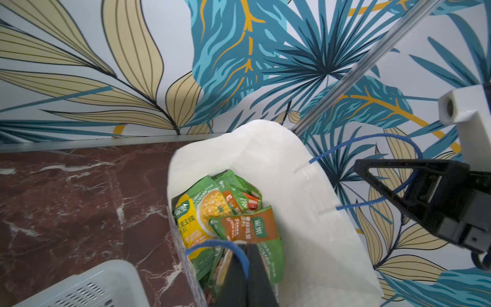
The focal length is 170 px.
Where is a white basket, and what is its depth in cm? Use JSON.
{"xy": [108, 286], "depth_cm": 28.0}
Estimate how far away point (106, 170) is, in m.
0.394
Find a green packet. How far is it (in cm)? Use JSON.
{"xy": [243, 195], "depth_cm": 41.8}
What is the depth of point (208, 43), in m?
0.341
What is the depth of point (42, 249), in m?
0.297
